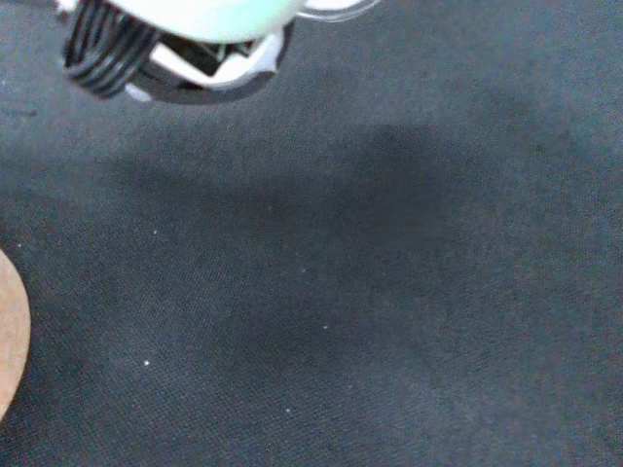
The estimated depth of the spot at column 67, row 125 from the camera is 0.172 metres.
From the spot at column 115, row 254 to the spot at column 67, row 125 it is 0.050 metres.
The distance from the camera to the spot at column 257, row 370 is 0.127 metres.
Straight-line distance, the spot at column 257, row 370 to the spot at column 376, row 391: 0.025 metres.
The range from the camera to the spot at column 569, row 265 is 0.139 metres.
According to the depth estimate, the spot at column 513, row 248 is 0.143 metres from the camera.
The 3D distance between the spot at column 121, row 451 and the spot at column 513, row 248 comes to 0.097 metres.
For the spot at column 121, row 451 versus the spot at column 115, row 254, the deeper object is the spot at column 115, row 254.
